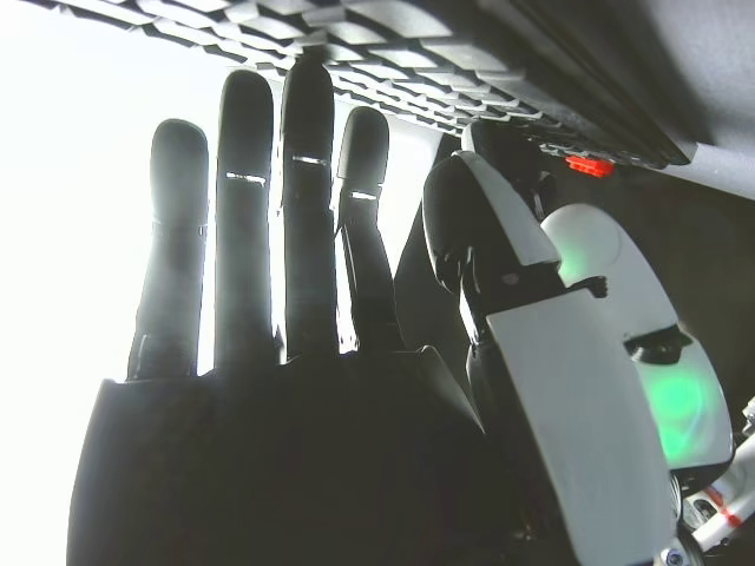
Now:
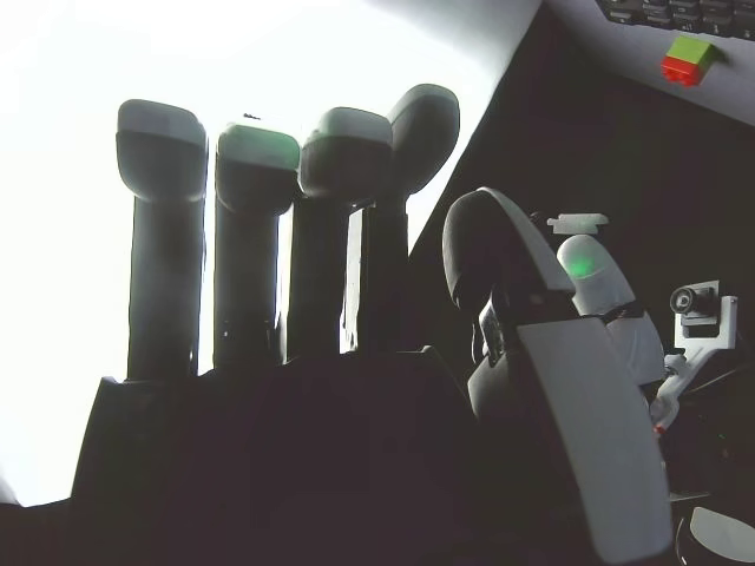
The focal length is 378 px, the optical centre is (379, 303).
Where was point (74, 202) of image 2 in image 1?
[12, 374]
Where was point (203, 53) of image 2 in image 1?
[111, 224]
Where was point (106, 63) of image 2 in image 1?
[19, 254]
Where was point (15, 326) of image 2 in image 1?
out of view
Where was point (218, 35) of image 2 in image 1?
[122, 206]
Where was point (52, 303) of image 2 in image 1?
[6, 463]
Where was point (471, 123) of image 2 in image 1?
[409, 214]
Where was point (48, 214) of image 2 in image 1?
out of view
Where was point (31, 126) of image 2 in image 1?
out of view
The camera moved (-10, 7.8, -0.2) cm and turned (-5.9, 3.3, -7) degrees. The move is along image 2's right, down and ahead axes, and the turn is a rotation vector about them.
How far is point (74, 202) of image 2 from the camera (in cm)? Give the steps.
In image 1: (12, 374)
Lens distortion: too large to triangulate
Depth by eye ≈ 31.6 cm
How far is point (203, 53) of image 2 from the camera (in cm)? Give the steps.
In image 1: (111, 224)
Lens distortion: too large to triangulate
Depth by eye ≈ 30.9 cm
